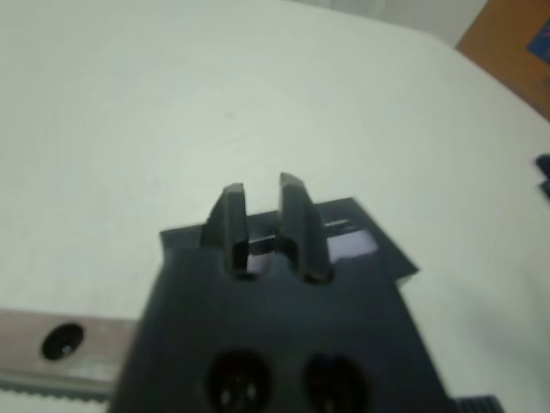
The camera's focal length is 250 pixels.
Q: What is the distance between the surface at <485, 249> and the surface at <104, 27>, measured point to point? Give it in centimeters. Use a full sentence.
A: Going straight from the surface at <485, 249> to the surface at <104, 27> covers 40.3 centimeters.
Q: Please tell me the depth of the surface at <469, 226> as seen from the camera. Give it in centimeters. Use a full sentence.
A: The surface at <469, 226> sits 21.6 centimeters from the camera.
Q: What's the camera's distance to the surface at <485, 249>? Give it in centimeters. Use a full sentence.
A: The camera is separated from the surface at <485, 249> by 20.3 centimeters.
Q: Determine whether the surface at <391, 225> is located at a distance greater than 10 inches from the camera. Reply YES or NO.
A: NO
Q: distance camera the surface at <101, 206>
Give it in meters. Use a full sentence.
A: The surface at <101, 206> lies at roughly 0.138 meters from the camera.
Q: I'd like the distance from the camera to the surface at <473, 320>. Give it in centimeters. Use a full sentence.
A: The z-distance from the camera to the surface at <473, 320> is 15.8 centimeters.
